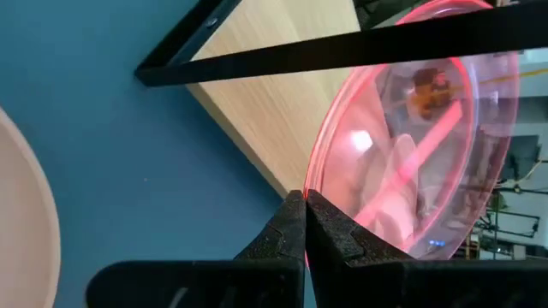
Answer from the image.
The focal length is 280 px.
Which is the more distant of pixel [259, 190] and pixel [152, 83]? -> That would be pixel [259, 190].
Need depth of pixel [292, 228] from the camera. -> Somewhere near 2.9 in.
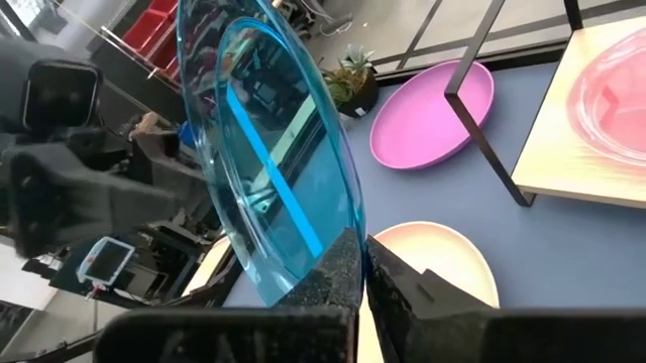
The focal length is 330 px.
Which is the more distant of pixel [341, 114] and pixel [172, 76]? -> That would be pixel [172, 76].
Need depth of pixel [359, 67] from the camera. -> Somewhere near 22.9 in.
